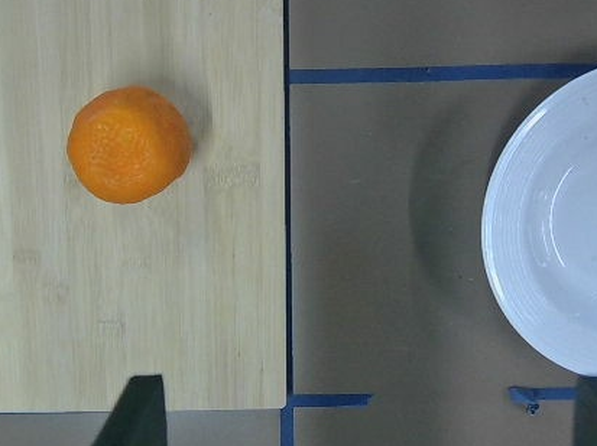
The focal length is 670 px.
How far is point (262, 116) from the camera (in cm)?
45.9
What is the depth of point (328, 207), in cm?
47.5
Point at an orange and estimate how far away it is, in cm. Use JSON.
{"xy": [127, 149], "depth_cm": 39.1}
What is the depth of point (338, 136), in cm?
46.7
